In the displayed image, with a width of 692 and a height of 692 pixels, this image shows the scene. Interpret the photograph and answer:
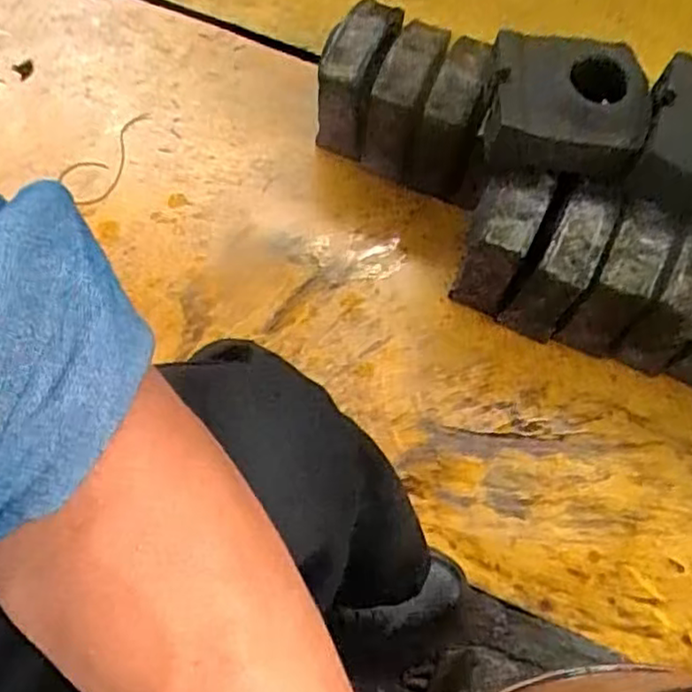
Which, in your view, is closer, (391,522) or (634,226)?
(391,522)

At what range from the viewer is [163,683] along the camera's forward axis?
21.9 cm

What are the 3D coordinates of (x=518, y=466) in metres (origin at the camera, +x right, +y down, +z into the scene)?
(0.216, 0.151, 0.866)

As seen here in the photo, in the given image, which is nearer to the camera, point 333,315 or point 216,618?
point 216,618

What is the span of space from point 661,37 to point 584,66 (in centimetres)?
48.0

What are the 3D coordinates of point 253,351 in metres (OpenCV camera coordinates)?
(-0.045, 0.003, 0.339)

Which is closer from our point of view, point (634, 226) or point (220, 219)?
point (634, 226)

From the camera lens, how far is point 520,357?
0.925m

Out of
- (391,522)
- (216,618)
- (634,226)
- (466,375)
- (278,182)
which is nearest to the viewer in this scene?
(216,618)

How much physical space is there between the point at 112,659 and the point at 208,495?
5.9 centimetres

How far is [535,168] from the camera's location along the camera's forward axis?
83.2cm

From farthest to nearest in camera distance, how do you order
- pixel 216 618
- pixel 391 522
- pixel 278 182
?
pixel 278 182, pixel 391 522, pixel 216 618

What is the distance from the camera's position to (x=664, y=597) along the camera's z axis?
81.2cm

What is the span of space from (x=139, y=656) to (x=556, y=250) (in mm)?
692

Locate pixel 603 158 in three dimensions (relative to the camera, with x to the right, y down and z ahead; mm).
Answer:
(308, -224, 829)

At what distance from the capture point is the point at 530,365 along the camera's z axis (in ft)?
3.028

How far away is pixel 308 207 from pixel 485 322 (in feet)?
0.992

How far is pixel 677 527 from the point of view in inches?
33.55

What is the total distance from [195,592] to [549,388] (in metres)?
0.760

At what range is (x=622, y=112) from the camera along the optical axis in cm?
81.4

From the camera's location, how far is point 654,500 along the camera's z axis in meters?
0.867

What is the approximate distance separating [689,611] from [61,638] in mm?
787

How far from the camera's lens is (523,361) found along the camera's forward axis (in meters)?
0.924
